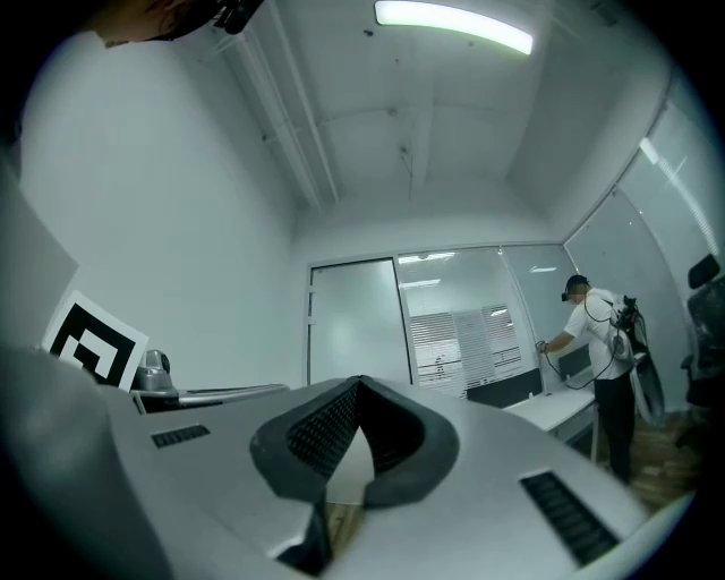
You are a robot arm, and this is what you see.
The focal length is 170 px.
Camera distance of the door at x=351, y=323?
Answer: 1516 millimeters
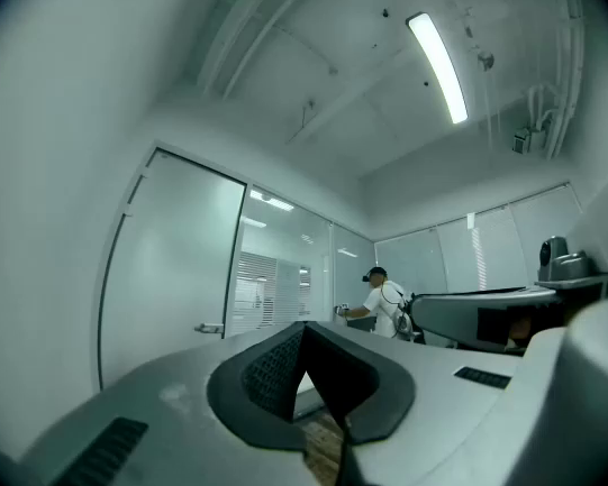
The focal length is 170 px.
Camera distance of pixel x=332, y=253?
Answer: 2193 millimeters
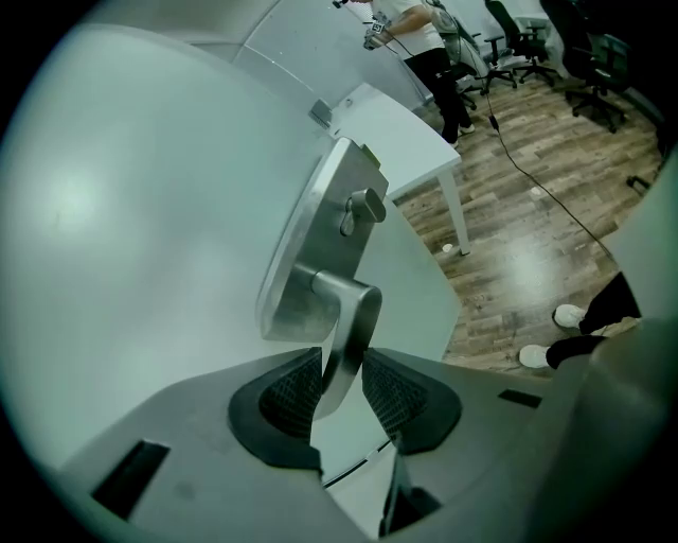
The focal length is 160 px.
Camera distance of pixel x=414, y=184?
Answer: 413 millimeters
